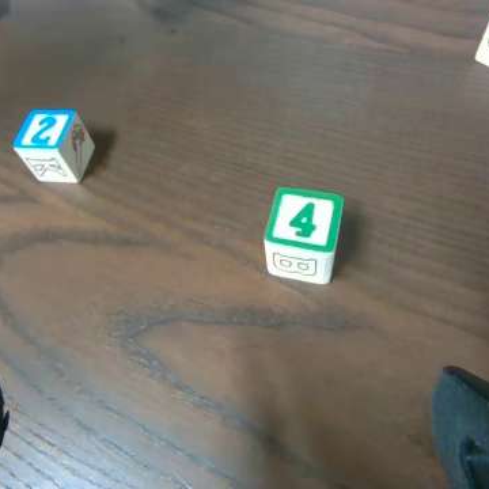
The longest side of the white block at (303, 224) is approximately 4.1 cm.
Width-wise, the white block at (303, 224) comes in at 2.9 cm.
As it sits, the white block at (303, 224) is 3.0 cm tall.
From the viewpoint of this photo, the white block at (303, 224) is 18.7 cm away.
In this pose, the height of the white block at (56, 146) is 3.1 cm.
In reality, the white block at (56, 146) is 4.4 cm wide.
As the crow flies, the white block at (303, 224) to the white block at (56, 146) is 13.8 cm.
